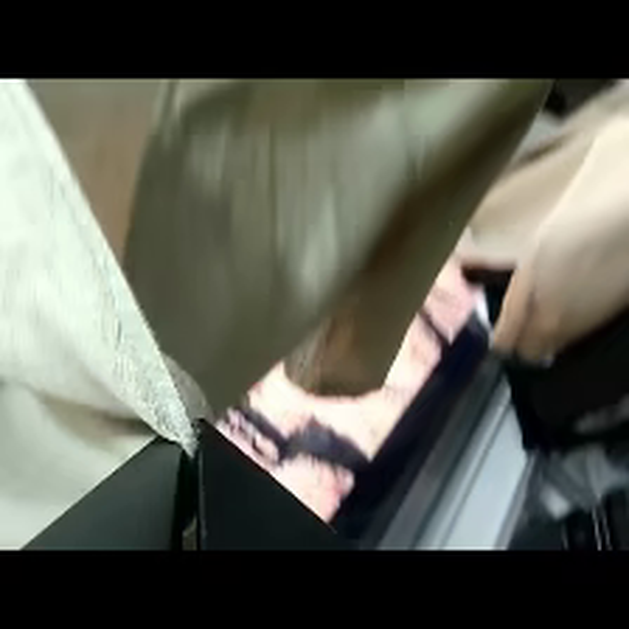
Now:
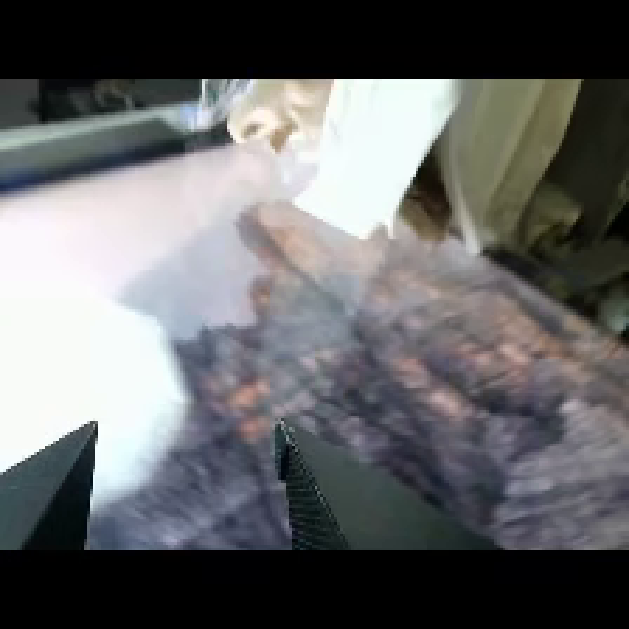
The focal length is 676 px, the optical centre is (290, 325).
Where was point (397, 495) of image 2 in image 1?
on the gripper
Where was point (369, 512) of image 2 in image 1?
on the gripper
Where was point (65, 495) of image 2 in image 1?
on the gripper
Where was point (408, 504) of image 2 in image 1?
on the gripper
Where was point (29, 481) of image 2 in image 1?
on the gripper
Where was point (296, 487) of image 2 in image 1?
on the gripper
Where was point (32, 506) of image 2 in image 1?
on the gripper
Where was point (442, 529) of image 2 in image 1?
on the gripper
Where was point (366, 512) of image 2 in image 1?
on the gripper
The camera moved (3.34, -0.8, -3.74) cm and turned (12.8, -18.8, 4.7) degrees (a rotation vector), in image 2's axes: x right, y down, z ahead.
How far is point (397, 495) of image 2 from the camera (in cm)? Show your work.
Match in image 1: it moves with the camera, so can't triangulate
Depth ≈ 12.0 cm
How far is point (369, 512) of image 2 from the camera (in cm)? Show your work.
Match in image 1: it moves with the camera, so can't triangulate
Depth ≈ 11.2 cm
